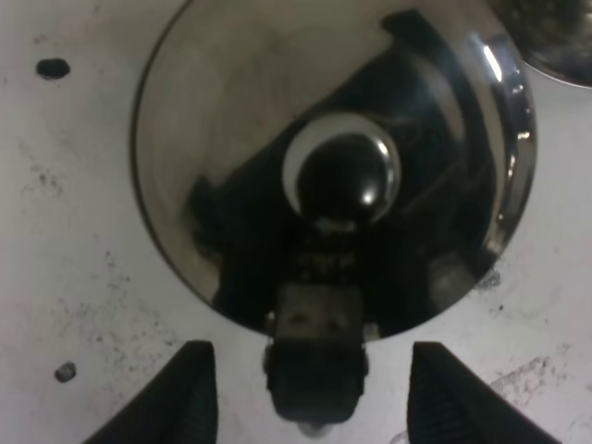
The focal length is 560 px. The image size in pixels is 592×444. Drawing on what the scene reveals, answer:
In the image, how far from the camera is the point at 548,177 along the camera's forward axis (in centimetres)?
18.0

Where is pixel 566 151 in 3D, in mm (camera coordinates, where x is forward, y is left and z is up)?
(179, -84, 23)

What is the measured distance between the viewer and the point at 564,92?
17.6 centimetres

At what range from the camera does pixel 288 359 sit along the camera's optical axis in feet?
0.32

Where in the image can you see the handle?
[315,370]

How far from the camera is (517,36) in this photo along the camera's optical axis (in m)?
0.17

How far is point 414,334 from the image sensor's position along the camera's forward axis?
0.19 meters

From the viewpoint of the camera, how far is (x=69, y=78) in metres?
0.18

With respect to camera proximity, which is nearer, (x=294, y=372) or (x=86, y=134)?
(x=294, y=372)

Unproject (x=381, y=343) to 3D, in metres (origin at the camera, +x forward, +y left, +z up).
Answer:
(0.189, -0.027, -0.040)

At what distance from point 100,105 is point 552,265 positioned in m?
0.15

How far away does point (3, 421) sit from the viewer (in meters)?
0.20

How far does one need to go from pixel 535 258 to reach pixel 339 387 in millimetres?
111

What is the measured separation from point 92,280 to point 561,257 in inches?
6.08

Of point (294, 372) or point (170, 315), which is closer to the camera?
point (294, 372)

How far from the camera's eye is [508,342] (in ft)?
0.61

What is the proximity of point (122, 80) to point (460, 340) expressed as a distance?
0.14 metres
